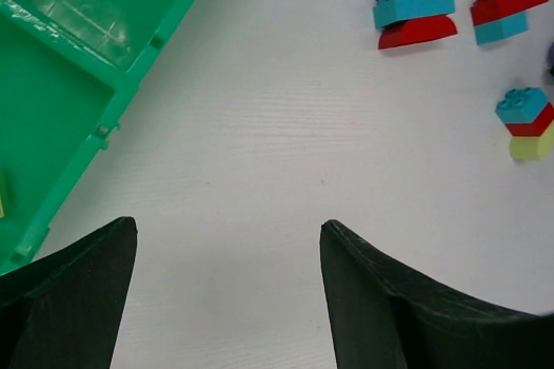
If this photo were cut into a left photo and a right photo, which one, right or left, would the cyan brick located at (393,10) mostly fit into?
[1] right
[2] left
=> [1] right
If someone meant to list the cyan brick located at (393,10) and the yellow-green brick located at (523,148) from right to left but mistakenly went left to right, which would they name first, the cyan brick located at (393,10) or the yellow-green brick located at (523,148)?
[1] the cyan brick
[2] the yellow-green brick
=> [1] the cyan brick
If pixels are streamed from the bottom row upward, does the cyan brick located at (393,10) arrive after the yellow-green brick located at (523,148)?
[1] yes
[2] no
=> [1] yes
